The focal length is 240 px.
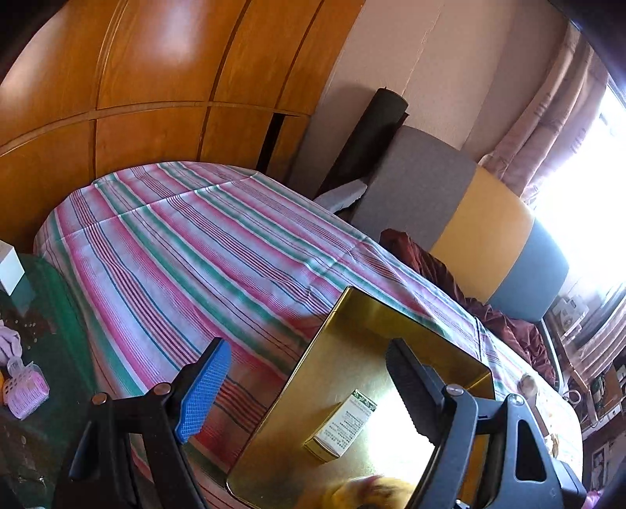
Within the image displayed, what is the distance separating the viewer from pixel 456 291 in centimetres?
53.4

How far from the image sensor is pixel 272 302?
1.000 ft

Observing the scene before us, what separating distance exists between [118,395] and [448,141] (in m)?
1.384

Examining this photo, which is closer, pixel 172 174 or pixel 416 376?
pixel 416 376

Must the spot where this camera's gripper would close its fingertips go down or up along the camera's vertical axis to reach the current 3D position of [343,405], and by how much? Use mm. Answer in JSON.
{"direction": "down", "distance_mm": 83}

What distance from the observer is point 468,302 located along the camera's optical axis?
0.512m

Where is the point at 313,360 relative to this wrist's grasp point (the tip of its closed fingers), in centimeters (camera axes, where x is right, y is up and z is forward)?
(0.8, -6.3, 12.8)

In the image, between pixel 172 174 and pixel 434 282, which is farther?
pixel 434 282

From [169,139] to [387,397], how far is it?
77.5cm

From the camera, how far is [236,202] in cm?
46.4

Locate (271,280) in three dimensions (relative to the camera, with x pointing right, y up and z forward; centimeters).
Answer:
(-4.9, -1.0, 33.3)

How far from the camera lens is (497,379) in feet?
1.073

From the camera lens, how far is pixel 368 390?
0.250 metres

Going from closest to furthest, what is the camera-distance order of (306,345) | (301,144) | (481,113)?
(306,345)
(481,113)
(301,144)

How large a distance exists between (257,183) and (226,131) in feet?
1.180

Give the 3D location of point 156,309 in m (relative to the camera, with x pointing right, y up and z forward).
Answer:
(-0.169, -0.040, 0.231)

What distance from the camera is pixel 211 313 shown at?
26.0cm

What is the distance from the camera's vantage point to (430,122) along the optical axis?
2.961 feet

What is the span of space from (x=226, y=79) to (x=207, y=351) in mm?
804

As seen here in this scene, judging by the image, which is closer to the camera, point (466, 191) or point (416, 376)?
point (416, 376)

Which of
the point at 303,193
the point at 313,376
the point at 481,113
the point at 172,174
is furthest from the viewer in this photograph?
the point at 303,193

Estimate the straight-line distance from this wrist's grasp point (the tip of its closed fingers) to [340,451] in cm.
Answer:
11.5

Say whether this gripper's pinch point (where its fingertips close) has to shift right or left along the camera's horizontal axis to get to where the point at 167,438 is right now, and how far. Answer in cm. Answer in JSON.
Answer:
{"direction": "left", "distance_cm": 3.9}

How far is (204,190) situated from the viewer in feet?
1.503

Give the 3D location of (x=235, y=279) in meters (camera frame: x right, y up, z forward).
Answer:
(-0.096, -0.008, 0.311)

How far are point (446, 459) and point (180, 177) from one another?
59.8cm

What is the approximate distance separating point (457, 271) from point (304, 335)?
2.899 feet
